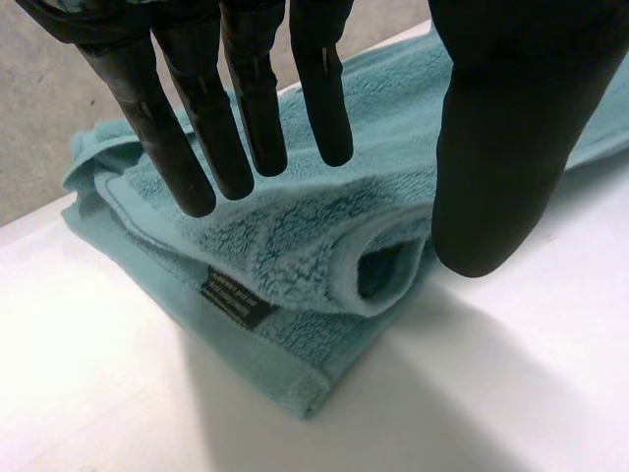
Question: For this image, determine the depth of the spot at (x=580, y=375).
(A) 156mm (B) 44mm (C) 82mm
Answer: A

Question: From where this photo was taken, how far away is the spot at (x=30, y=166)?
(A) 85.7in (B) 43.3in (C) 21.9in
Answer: C

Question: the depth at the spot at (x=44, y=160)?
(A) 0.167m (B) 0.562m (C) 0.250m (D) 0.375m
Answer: B

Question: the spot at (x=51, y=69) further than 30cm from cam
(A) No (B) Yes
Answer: B

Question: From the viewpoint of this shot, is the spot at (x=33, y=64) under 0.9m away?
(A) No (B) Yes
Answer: B

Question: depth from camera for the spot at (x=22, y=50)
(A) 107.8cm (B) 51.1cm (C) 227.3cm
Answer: B

